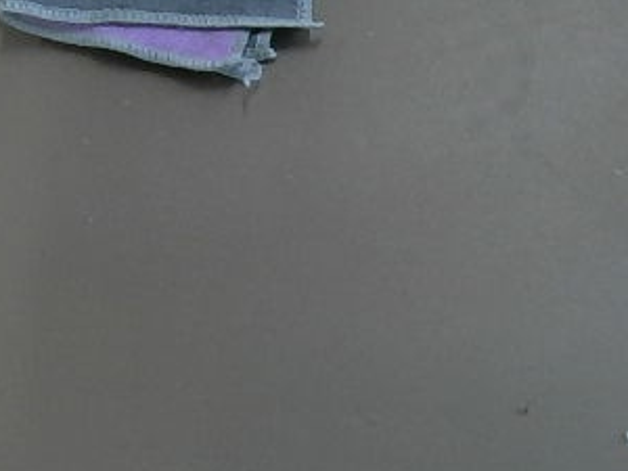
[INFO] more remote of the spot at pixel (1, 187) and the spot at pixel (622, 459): spot at pixel (1, 187)
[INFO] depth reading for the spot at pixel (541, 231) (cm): 37.1
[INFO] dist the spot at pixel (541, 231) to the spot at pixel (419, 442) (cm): 9.4
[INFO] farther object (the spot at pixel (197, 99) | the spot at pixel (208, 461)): spot at pixel (197, 99)
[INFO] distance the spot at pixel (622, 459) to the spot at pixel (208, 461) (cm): 14.8
